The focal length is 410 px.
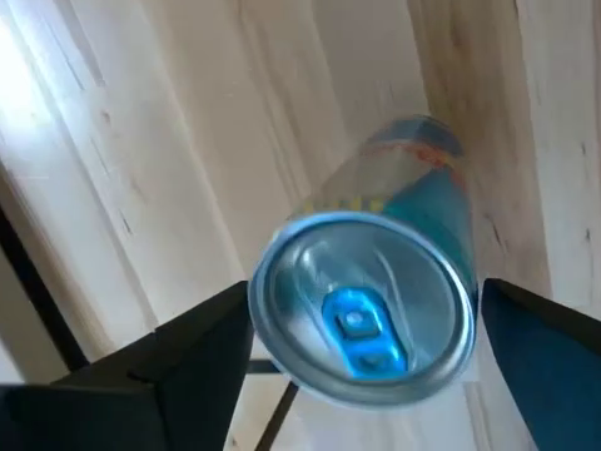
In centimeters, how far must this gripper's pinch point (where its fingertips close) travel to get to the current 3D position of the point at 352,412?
21.0

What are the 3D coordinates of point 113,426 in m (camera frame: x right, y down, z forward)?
(-0.023, 0.024, 0.051)

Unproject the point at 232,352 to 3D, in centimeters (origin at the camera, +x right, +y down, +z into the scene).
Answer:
(-1.4, 2.7, 8.8)

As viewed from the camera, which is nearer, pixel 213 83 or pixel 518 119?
pixel 518 119

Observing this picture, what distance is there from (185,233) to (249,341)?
0.187 meters

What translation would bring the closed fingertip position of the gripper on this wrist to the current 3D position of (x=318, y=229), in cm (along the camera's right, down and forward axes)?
(-1.6, -1.9, -1.6)

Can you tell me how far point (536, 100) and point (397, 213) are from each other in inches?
5.29

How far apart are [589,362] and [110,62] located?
0.271m

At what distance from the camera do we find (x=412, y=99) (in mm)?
195

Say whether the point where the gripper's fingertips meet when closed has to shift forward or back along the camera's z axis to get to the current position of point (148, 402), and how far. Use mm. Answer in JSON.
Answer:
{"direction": "back", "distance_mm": 50}

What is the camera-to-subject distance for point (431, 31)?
18.1cm

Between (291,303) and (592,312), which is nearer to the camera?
(291,303)

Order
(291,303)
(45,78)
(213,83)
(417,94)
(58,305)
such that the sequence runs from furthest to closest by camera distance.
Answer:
(58,305)
(45,78)
(213,83)
(417,94)
(291,303)

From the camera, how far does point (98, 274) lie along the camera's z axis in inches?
12.72

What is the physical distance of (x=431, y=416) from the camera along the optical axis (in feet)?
0.861

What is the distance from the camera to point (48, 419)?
0.041m

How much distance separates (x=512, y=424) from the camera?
0.242m

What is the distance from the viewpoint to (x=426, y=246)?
0.283 ft

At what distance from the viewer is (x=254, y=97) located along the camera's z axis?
22.3 cm

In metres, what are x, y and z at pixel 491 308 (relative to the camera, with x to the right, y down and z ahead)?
(0.048, 0.021, 0.097)

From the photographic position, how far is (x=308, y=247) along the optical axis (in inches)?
3.71

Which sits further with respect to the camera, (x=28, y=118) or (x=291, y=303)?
(x=28, y=118)

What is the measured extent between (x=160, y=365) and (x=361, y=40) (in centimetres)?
17.7

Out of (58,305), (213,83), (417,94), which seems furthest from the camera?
(58,305)

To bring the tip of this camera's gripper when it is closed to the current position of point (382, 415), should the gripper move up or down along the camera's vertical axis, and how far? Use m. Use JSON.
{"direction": "down", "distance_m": 0.112}

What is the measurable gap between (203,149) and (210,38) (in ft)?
0.203

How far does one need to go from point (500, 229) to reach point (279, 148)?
127 mm
